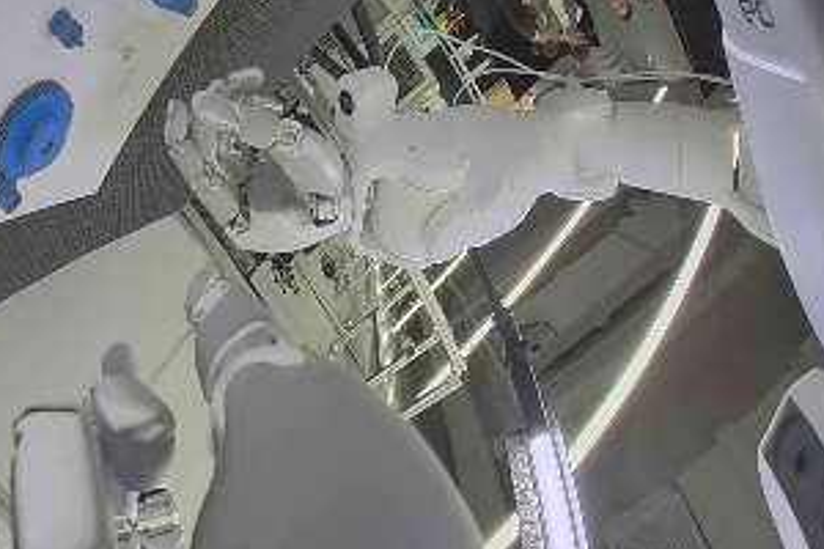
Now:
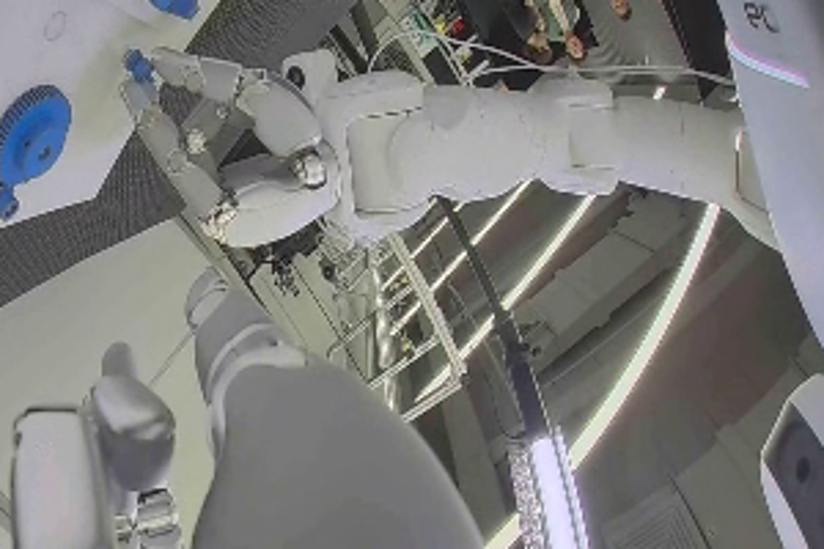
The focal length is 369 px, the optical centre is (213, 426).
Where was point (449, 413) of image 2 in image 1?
[449, 410]
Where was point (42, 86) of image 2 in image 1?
[45, 81]
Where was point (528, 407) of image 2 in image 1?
[528, 405]
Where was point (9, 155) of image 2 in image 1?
[12, 149]
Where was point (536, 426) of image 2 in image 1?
[536, 424]
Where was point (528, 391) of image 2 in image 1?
[528, 389]
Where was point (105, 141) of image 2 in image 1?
[106, 137]
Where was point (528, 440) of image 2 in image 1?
[527, 437]
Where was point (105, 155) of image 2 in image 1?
[106, 150]
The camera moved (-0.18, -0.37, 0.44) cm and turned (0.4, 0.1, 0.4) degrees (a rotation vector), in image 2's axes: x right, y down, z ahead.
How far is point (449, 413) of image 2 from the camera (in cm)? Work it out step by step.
In image 1: (449, 410)
Lens distortion: too large to triangulate
Depth ≈ 229.3 cm
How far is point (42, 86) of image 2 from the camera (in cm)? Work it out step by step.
In image 1: (45, 81)
Lens distortion: too large to triangulate
Depth ≈ 17.7 cm
